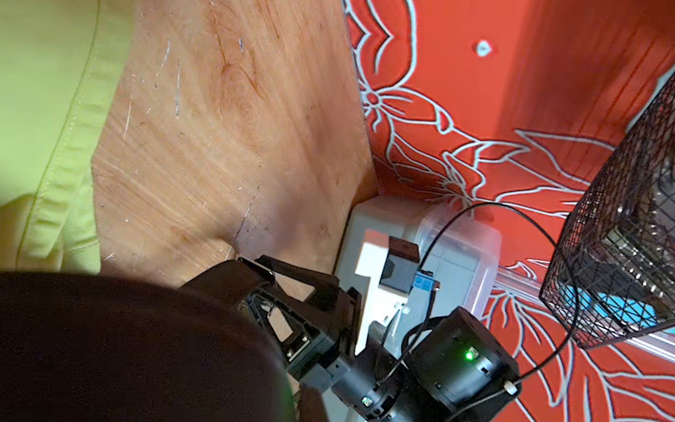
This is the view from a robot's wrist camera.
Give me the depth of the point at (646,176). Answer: It's 0.30 meters away.
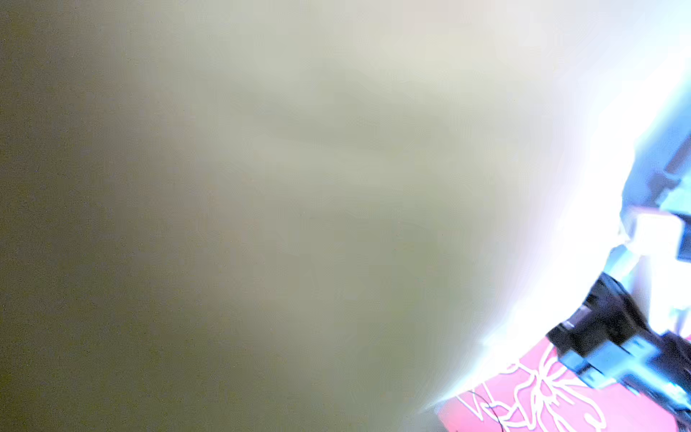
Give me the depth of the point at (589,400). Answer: It's 0.54 meters away.
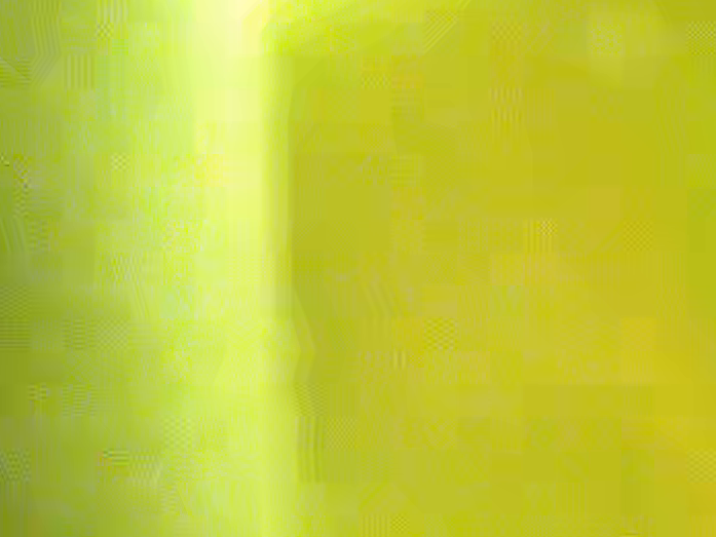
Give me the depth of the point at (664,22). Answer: It's 0.03 meters away.
